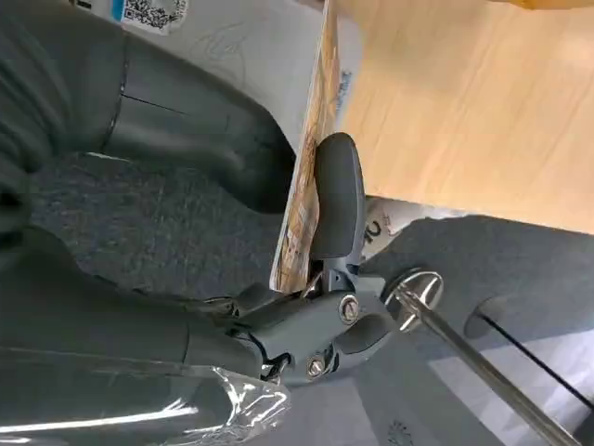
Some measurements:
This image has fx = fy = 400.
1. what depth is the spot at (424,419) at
Around 1063 millimetres.
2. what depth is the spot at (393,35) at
Around 237 millimetres.
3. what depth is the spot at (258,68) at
Around 182 millimetres.
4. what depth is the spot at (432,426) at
Around 1048 millimetres.
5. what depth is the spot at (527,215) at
Around 412 millimetres.
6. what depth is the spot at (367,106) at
Around 256 millimetres.
